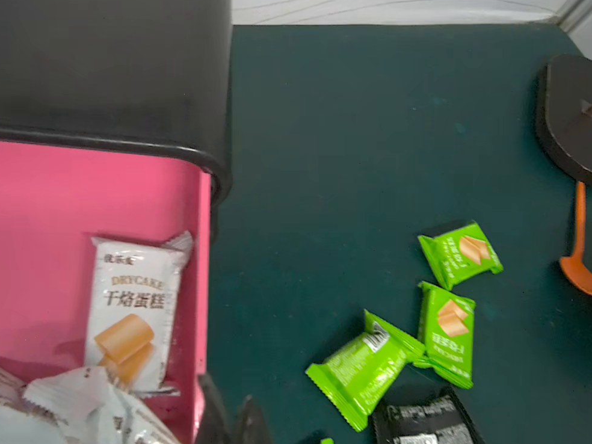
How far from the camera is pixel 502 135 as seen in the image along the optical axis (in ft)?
1.770

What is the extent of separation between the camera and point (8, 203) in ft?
0.647

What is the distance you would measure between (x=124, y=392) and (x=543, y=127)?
21.74 inches

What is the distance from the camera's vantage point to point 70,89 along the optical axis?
182 millimetres

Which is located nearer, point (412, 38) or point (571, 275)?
point (571, 275)

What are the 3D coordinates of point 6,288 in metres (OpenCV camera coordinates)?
(-0.149, 0.032, 0.189)

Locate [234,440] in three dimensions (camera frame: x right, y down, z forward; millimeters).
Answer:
(-12, 39, 79)

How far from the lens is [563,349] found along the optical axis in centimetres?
42.7

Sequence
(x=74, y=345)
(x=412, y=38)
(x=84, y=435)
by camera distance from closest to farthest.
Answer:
(x=84, y=435), (x=74, y=345), (x=412, y=38)

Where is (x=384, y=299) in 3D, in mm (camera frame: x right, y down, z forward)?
(77, 66, 394)

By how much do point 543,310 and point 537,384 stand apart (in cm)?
7.1

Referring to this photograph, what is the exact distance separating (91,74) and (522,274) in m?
0.438

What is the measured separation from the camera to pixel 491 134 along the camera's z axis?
53.5cm

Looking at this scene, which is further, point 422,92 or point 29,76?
point 422,92

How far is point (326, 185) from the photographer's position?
431 mm

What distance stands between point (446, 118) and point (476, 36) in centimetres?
18.4

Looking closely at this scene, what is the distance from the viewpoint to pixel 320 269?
0.387 m

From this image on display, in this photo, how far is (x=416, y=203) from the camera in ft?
1.489

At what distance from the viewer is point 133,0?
0.715 ft

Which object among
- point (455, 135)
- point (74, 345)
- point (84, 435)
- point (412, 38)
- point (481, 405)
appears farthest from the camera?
point (412, 38)

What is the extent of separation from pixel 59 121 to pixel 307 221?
0.873ft

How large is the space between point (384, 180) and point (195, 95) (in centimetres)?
29.4

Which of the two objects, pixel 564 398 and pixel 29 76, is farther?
pixel 564 398
